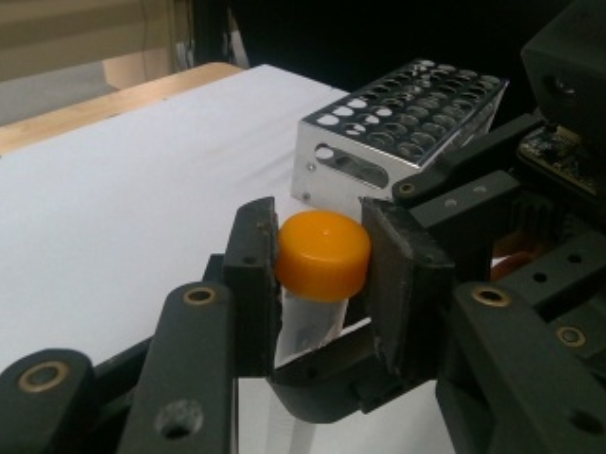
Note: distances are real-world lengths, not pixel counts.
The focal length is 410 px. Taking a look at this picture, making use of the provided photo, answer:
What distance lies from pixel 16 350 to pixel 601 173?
0.281 meters

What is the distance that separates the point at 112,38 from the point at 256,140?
1404 mm

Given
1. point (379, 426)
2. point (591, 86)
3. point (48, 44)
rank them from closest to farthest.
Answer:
point (591, 86), point (379, 426), point (48, 44)

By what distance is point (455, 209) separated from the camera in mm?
132

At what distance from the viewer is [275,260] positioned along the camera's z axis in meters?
0.092

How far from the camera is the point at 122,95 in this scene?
21.26 inches

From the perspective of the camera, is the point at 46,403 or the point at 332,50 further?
the point at 332,50

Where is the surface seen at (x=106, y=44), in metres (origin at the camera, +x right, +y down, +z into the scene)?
(-0.741, -0.692, 1.501)

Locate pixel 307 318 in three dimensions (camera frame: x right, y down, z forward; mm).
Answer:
(1, 23, 101)

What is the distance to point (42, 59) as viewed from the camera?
1354 mm

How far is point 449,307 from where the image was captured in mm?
76

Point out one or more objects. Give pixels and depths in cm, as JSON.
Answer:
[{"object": "orange cap", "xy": [320, 252], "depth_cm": 9.6}]

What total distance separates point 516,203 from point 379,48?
106.6 cm

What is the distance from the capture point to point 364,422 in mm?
218

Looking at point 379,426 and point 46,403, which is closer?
point 46,403

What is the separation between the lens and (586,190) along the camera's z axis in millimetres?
114

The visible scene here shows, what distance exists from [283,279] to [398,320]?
0.030 m

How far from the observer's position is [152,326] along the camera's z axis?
24.8 cm
